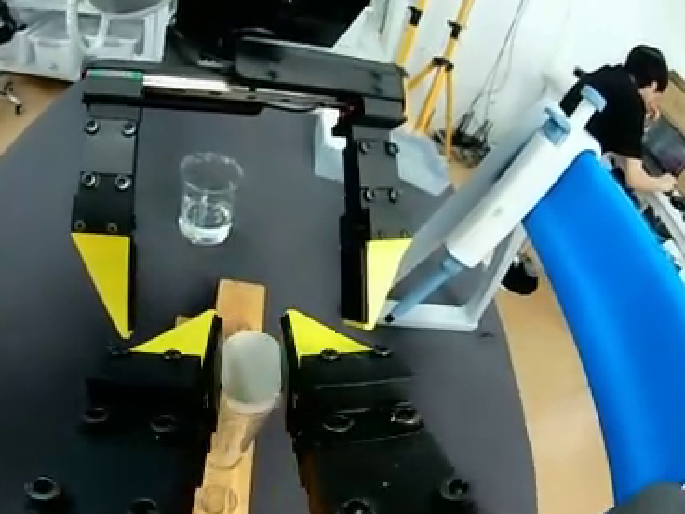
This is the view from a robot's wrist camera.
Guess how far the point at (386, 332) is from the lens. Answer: Close to 0.415 meters.
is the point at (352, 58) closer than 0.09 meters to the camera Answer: nope
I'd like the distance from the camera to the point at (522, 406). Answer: 0.400 meters or so.
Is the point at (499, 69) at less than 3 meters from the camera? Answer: yep
